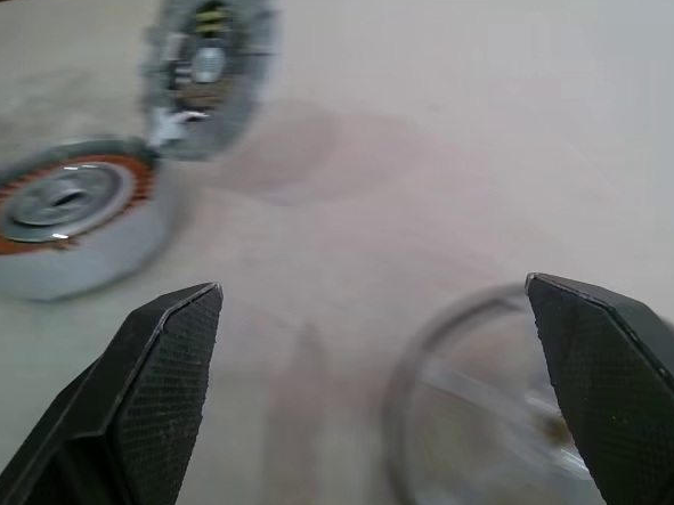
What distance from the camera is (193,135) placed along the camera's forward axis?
209 millimetres

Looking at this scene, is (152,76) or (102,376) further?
(152,76)

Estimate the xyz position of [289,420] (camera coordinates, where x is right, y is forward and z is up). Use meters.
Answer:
(-0.015, 0.142, -0.053)

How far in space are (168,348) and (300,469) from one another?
7.7 centimetres

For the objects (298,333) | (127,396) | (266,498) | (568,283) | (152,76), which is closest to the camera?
(127,396)

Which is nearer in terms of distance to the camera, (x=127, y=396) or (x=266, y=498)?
(x=127, y=396)

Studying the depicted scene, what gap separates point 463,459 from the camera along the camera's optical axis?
124mm

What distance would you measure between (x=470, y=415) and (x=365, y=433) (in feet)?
0.10

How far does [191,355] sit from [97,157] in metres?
0.18

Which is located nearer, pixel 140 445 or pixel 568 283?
pixel 140 445

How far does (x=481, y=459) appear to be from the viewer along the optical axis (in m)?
0.12

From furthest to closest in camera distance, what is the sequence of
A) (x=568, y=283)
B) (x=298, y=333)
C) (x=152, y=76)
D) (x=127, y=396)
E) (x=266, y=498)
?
1. (x=152, y=76)
2. (x=298, y=333)
3. (x=266, y=498)
4. (x=568, y=283)
5. (x=127, y=396)

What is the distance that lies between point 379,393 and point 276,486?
0.136 feet

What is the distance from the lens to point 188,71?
205 millimetres

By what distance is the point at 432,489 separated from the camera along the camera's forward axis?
121 millimetres

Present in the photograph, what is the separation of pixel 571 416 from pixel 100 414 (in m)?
0.08

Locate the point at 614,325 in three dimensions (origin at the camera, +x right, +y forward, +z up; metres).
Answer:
(0.044, 0.070, -0.012)

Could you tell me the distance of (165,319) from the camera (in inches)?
2.90

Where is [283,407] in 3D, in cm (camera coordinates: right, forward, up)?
(-1.7, 14.5, -5.0)

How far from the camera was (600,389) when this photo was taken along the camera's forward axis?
7.3 cm

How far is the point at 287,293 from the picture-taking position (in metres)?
0.18

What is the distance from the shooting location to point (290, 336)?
166 mm

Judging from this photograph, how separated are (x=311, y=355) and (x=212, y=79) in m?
0.13
